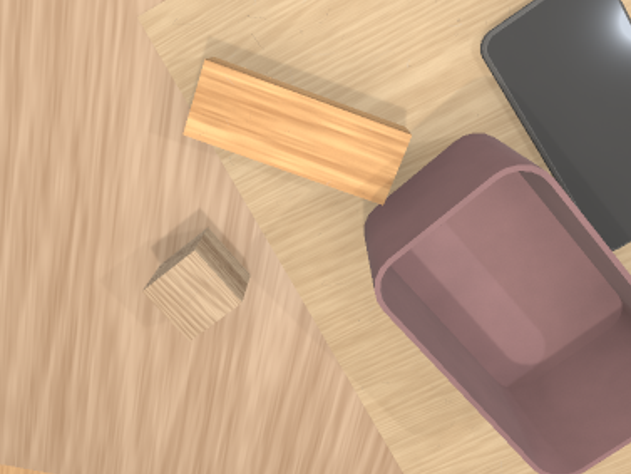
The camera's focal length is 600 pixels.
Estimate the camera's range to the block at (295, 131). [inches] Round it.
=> roughly 12 inches
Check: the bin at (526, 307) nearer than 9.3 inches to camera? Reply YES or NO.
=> NO
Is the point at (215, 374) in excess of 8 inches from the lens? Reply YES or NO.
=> YES
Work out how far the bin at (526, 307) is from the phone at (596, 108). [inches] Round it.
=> roughly 5 inches
